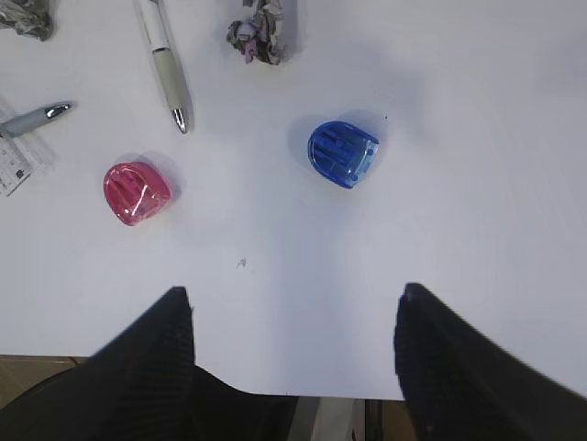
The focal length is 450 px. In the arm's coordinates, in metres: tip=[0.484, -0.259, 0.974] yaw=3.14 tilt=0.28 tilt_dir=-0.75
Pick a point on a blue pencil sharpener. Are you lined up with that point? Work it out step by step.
Blue pencil sharpener: at (341, 151)
Going straight down, the gripper lands at: (340, 183)
Error right in the picture ~ 0.000 m
Error up in the picture ~ 0.020 m
Picture right, in the arm's axes = (cos(yaw), sin(yaw)) = (cos(3.14), sin(3.14)) = (-1.000, 0.002)
Picture up, in the arm's axes = (-sin(yaw), cos(yaw)) = (-0.002, -1.000)
Move = error right * picture right + error up * picture up = 0.000 * (-1.000, 0.002) + 0.020 * (-0.002, -1.000) = (0.000, -0.020) m
Target = tip + move = (0.484, -0.259) + (0.000, -0.020) = (0.484, -0.279) m
Length of the move = sqrt(0.000**2 + (-0.020)**2) = 0.02000 m
Lined up (within 0.02 m)? 0.02000 >= 0.02, so no
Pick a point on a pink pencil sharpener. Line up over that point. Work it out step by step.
Pink pencil sharpener: at (138, 192)
Going straight down, the gripper lands at: (340, 183)
Error right in the picture ~ -0.135 m
Error up in the picture ~ -0.010 m
Picture right, in the arm's axes = (cos(yaw), sin(yaw)) = (cos(3.14), sin(3.14)) = (-1.000, 0.002)
Picture up, in the arm's axes = (-sin(yaw), cos(yaw)) = (-0.002, -1.000)
Move = error right * picture right + error up * picture up = -0.135 * (-1.000, 0.002) + (-0.010) * (-0.002, -1.000) = (0.135, 0.010) m
Target = tip + move = (0.484, -0.259) + (0.135, 0.010) = (0.619, -0.249) m
Length of the move = sqrt(0.135**2 + 0.010**2) = 0.135 m
Lined up to begin with (within 0.02 m)? 0.135 >= 0.02, so no
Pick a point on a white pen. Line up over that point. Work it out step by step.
White pen: at (166, 64)
Going straight down, the gripper lands at: (340, 183)
Error right in the picture ~ -0.116 m
Error up in the picture ~ 0.072 m
Picture right, in the arm's axes = (cos(yaw), sin(yaw)) = (cos(3.14), sin(3.14)) = (-1.000, 0.002)
Picture up, in the arm's axes = (-sin(yaw), cos(yaw)) = (-0.002, -1.000)
Move = error right * picture right + error up * picture up = -0.116 * (-1.000, 0.002) + 0.072 * (-0.002, -1.000) = (0.116, -0.072) m
Target = tip + move = (0.484, -0.259) + (0.116, -0.072) = (0.600, -0.331) m
Length of the move = sqrt(0.116**2 + (-0.072)**2) = 0.137 m
Lined up to begin with (within 0.02 m)? 0.137 >= 0.02, so no
